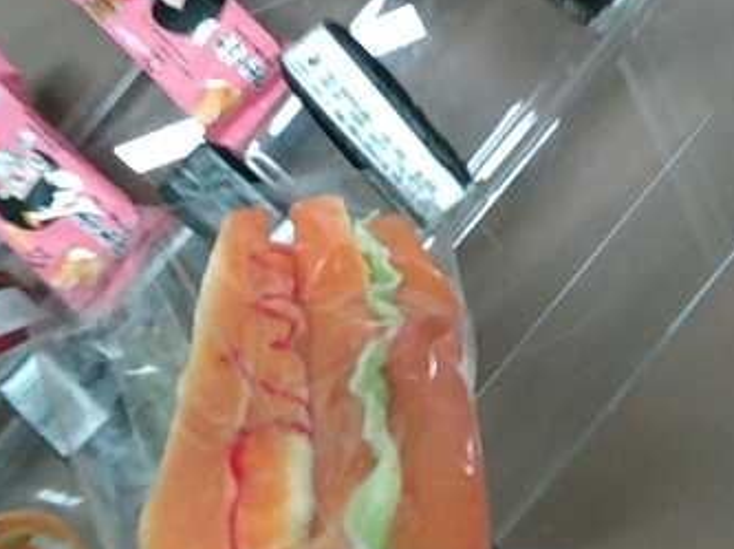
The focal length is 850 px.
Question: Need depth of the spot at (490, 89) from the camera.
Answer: 41.1 cm

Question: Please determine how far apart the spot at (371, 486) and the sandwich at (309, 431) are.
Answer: 1.6 cm

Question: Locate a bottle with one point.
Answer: not in frame

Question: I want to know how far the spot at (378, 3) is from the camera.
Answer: 41.0 cm

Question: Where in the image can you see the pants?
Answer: can't see any pants

